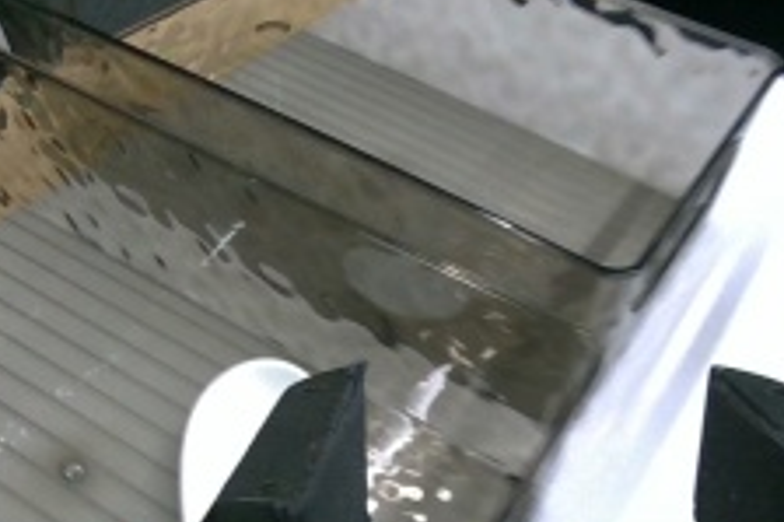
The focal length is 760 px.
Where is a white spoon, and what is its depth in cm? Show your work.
Location: (225, 439)
Opposite edges: (180, 485), (272, 358)
Size in the image = √((272 − 180)² + (485 − 358)²) = 157 px
Physical size ≈ 4.7 cm
Distance = focal length × physical size ÷ size in the image = 760 × 4.7 ÷ 157 = 22.8 cm
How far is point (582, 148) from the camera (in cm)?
36.4
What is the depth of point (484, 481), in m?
0.248
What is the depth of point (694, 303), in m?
0.312
